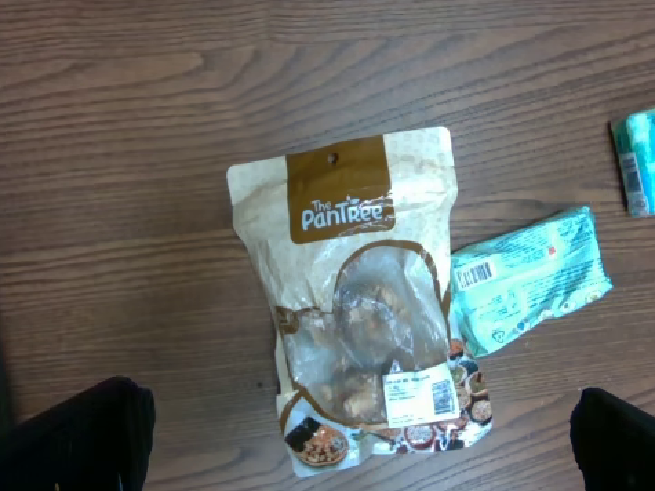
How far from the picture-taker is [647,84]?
1.072 ft

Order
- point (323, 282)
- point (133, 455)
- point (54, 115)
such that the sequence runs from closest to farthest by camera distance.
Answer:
point (133, 455)
point (323, 282)
point (54, 115)

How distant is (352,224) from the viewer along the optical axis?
0.289 m

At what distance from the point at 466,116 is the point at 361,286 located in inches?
5.84

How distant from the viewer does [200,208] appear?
12.69 inches

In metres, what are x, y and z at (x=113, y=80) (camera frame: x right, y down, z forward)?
(-0.145, -0.112, 0.315)

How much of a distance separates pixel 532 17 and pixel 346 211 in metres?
0.206

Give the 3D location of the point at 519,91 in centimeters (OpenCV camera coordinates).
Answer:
(14.3, -11.5, 32.4)

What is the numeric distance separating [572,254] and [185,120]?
11.32 inches

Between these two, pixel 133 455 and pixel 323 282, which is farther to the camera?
pixel 323 282

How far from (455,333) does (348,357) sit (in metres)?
0.079

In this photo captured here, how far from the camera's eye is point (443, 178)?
293 mm

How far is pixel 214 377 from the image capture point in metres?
0.331

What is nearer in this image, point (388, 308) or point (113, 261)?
point (388, 308)

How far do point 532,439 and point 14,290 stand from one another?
399mm

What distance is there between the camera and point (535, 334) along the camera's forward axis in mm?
338

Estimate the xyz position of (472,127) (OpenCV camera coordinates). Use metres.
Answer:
(0.107, -0.087, 0.325)

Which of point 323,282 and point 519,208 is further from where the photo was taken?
point 519,208

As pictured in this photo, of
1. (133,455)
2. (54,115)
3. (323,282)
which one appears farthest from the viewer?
(54,115)

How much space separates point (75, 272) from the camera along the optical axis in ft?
1.057

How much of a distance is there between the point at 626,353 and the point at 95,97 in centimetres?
44.1

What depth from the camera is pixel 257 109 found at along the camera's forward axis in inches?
12.56

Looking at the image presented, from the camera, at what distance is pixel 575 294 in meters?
0.302
